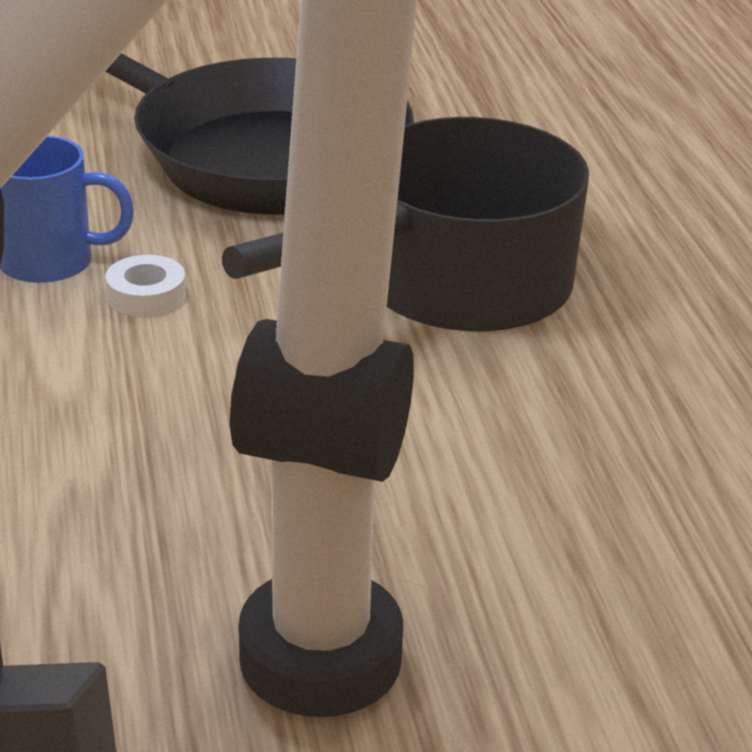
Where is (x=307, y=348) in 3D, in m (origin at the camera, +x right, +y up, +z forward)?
(-0.033, 0.013, 0.798)

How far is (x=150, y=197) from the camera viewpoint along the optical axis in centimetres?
138.5

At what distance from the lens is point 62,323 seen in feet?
4.007

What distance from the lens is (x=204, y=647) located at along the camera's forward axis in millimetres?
947

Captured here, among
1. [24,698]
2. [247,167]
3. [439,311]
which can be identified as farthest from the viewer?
[247,167]

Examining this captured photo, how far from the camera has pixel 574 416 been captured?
114.3 cm

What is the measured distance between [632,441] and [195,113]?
573 millimetres

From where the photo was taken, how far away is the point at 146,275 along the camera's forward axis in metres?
1.264

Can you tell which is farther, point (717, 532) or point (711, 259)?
point (711, 259)

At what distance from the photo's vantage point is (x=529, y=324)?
4.063 feet

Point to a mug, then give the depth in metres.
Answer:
(55, 214), 1.239 metres

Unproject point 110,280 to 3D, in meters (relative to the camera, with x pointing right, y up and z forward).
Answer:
(-0.199, 0.071, 1.237)

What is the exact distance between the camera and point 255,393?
0.806 m

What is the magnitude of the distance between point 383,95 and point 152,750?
37.2cm

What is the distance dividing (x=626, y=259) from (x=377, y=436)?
0.577m

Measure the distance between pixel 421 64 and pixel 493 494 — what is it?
0.675 metres

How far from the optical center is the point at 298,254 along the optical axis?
78.6 cm

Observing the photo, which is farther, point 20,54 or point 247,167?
point 247,167
